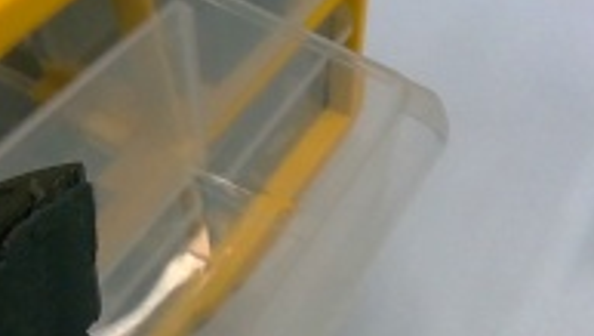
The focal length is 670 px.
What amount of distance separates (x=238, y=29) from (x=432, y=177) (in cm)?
22.4

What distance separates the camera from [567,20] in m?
0.47

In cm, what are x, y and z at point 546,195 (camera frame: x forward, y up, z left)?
(37.7, -1.6, -14.5)

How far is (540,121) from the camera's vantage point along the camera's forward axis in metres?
0.41

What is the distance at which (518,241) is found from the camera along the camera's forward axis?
358 mm

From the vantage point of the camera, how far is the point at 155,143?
20.9cm

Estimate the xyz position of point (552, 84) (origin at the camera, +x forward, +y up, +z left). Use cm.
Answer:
(42.9, 5.5, -17.0)

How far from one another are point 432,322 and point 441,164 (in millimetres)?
100

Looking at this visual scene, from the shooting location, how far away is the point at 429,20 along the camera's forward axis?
0.47 metres

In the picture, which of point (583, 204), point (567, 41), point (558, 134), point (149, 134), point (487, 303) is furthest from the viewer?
point (567, 41)

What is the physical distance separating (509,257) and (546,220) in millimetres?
35

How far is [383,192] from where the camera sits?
14.8cm

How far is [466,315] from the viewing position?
1.091ft

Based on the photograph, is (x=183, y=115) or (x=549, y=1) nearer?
(x=183, y=115)

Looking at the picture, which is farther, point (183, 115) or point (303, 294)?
point (183, 115)

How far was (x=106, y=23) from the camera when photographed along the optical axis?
0.655 ft

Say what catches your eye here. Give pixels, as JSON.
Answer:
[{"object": "clear drawer", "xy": [216, 245]}]

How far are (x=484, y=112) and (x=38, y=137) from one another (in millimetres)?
312
